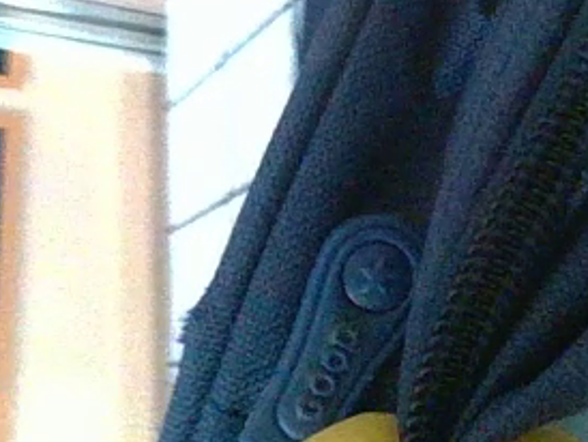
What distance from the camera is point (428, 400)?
81 millimetres

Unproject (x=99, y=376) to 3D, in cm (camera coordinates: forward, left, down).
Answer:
(69.8, 14.8, 12.0)

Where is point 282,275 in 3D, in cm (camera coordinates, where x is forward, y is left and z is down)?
(11.5, 0.1, 0.7)

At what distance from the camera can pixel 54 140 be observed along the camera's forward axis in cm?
72.1

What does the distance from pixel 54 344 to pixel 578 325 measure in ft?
2.126

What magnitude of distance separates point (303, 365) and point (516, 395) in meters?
0.036

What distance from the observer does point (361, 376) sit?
0.346 feet

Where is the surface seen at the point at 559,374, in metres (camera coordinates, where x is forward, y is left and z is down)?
(0.077, -0.025, 0.014)

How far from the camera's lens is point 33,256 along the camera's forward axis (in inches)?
27.32

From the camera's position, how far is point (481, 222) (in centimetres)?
8.0

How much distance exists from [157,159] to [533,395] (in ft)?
2.297

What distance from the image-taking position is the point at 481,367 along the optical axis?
0.081 meters

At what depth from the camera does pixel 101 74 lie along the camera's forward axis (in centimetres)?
75.3

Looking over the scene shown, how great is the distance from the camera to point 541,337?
0.259 ft

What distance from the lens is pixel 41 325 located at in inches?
27.00

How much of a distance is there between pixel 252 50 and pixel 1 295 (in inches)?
10.93

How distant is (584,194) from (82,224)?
66.7 centimetres
